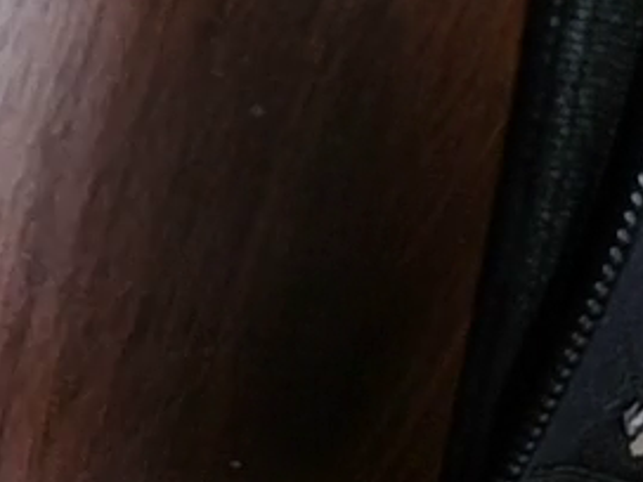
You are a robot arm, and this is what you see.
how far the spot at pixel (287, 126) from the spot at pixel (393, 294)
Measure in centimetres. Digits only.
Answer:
2.1
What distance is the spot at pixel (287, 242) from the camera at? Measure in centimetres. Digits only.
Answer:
7.6
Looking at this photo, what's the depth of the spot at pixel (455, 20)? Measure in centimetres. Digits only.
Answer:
7.2
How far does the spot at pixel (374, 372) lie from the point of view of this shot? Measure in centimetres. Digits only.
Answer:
8.5
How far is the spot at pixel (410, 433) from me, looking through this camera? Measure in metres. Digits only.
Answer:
0.089
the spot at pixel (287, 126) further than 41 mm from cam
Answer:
Yes
